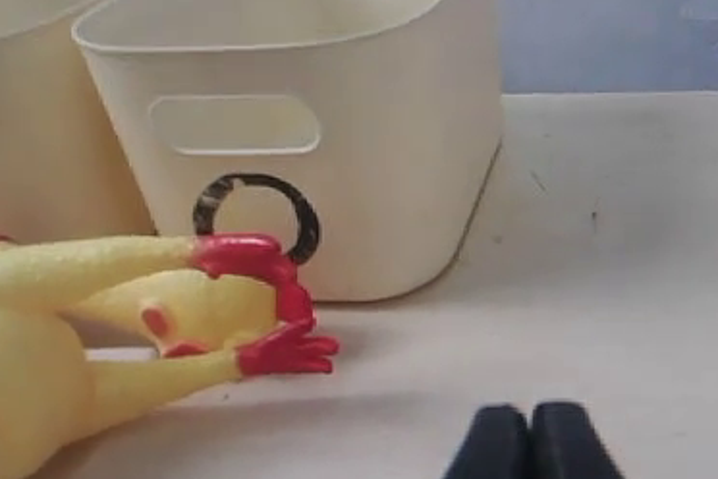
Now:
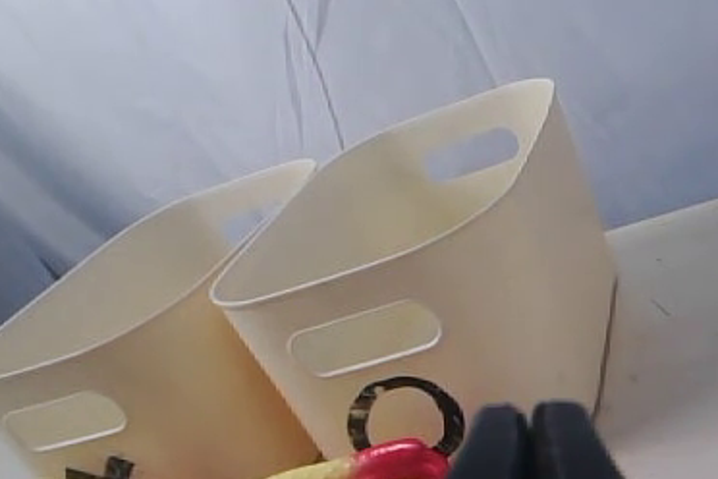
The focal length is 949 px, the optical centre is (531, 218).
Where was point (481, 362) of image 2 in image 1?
[353, 182]
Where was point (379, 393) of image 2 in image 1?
[237, 185]
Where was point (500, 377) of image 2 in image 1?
[366, 204]
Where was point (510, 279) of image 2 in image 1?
[406, 106]
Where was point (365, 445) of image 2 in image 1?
[208, 232]
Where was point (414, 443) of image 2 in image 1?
[267, 240]
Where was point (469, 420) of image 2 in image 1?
[325, 237]
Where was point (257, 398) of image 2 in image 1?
[98, 158]
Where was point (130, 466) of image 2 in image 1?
out of view
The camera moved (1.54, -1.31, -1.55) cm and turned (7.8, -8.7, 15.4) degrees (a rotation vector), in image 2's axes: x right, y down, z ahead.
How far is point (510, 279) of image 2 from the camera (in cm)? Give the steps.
Match in image 1: (406, 106)
Lens distortion: small
Corrected for the turn = (406, 106) rotated by (-7.8, 8.7, -15.4) degrees = (542, 252)
Shift in x = 542 - 510 = 32 px
Pixels from centre = 542 - 531 = 11 px
Depth = (focal length · move right - pixels from centre · move ahead) / shift = (949 · 1.54 - 11 · (-1.55)) / 32 = (1461.46 - (-17.05)) / 32 = 1478.51 / 32 = 46.2 cm
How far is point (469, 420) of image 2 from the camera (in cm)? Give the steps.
Match in image 1: (325, 237)
Lens distortion: small
Corrected for the turn = (325, 237) rotated by (-7.8, 8.7, -15.4) degrees = (498, 399)
Shift in x = 498 - 469 = 29 px
Pixels from centre = 498 - 531 = -33 px
Depth = (focal length · move right - pixels from centre · move ahead) / shift = (949 · 1.54 - (-33) · (-1.55)) / 29 = (1461.46 - 51.15) / 29 = 1410.31 / 29 = 48.6 cm
